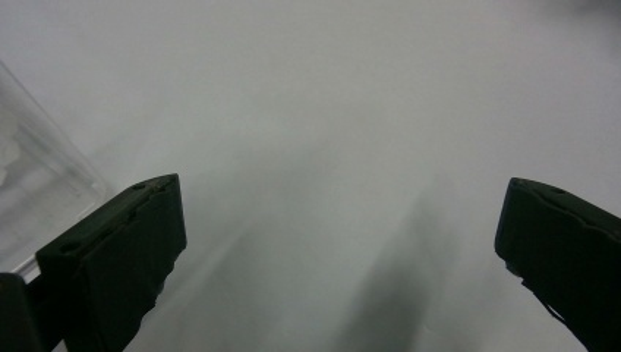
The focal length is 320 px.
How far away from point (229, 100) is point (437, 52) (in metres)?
0.125

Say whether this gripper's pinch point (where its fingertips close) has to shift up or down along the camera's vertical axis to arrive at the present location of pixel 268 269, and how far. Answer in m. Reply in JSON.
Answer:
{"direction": "down", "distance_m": 0.025}

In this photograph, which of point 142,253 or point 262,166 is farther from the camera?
point 262,166

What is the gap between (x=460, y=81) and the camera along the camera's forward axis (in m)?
0.177

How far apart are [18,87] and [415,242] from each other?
0.179 meters

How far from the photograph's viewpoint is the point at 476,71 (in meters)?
0.184

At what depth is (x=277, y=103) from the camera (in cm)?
15.1

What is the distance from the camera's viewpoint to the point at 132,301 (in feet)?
0.222

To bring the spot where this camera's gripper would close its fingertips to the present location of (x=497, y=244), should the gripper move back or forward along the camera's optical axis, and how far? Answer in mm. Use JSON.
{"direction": "back", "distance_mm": 26}

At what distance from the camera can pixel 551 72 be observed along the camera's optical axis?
19.2cm

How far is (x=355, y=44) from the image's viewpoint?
7.12 inches

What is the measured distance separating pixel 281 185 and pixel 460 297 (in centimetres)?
8.0

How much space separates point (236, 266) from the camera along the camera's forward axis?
0.367 feet

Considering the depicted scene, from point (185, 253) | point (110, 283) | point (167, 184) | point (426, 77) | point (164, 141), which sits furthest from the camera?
point (426, 77)

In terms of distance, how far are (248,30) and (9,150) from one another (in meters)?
0.120

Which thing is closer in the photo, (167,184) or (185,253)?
(167,184)

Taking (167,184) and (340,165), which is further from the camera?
(340,165)

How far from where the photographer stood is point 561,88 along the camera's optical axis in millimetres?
186

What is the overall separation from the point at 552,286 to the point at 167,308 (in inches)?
4.22

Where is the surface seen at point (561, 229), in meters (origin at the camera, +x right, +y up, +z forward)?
(0.055, -0.012, 0.069)

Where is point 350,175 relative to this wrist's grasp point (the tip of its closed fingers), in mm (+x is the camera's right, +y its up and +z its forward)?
(8, 8, 23)

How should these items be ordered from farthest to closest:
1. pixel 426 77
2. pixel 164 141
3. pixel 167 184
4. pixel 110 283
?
pixel 426 77, pixel 164 141, pixel 167 184, pixel 110 283

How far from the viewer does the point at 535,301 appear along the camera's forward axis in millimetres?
121

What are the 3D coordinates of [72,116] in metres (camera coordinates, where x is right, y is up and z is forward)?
(-0.100, 0.025, 0.133)

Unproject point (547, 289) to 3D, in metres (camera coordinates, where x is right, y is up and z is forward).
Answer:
(0.055, -0.026, 0.073)

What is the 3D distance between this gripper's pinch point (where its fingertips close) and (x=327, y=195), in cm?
1.7

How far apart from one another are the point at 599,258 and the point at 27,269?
153 millimetres
